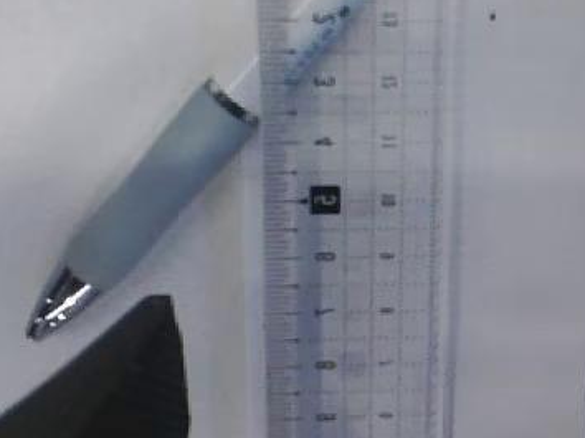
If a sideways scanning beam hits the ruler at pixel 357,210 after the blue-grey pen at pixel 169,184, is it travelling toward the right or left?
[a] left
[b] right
b
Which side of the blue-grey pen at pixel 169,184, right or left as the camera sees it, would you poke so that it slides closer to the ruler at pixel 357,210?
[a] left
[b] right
a
